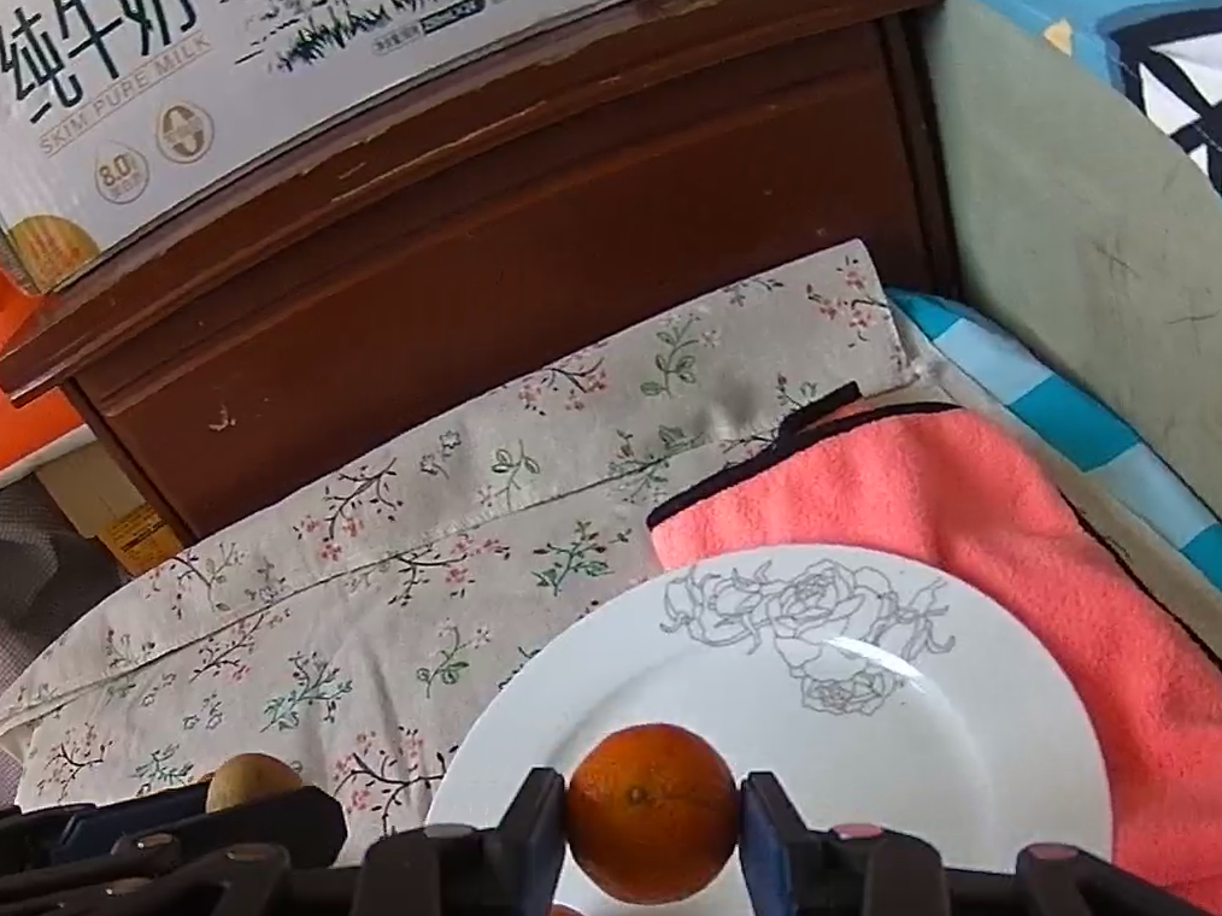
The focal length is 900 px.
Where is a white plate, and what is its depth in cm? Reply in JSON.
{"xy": [889, 692], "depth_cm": 26.0}
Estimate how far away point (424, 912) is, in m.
0.078
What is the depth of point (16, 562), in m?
0.557
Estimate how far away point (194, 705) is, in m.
0.397
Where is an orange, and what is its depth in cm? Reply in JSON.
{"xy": [656, 800], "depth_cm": 13.2}
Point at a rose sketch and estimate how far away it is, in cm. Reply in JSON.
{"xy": [823, 604], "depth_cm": 28.3}
